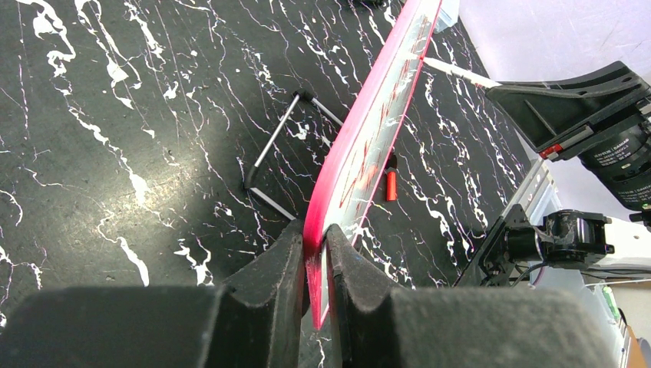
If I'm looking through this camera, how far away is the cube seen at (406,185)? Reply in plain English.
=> I don't see a cube.
